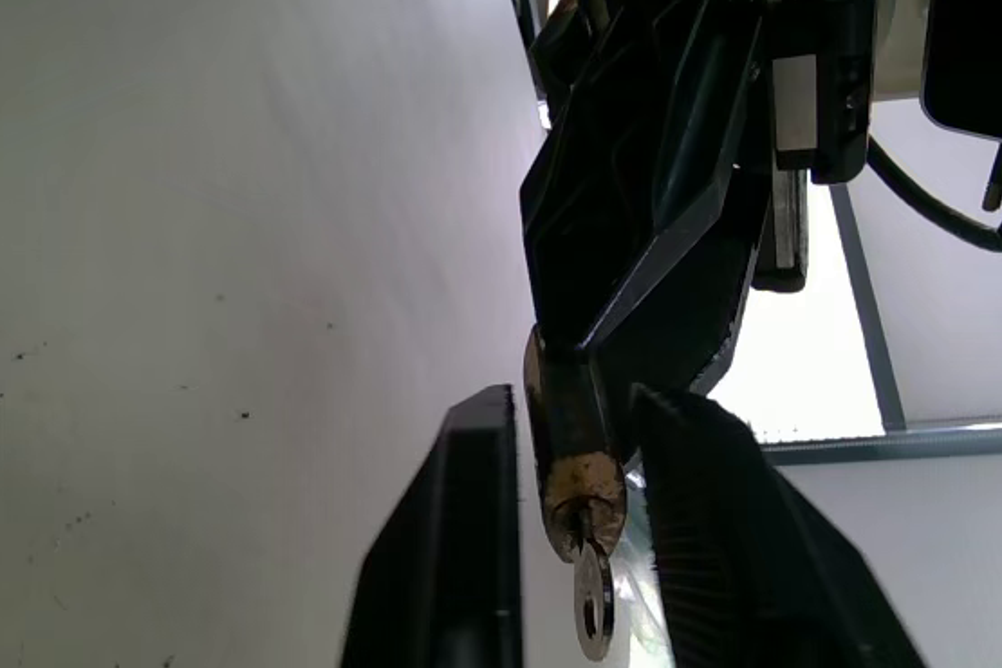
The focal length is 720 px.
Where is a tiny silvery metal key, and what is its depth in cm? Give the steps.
Location: (594, 602)
Edge pixels: (593, 544), (593, 659)
Apparent size = 659 − 544 = 115 px
Real size ≈ 1.5 cm
Depth = focal length × real size ÷ apparent size = 720 × 1.5 ÷ 115 = 9.4 cm
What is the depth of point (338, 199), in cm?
27.2
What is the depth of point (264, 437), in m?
0.203
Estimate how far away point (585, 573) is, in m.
0.092
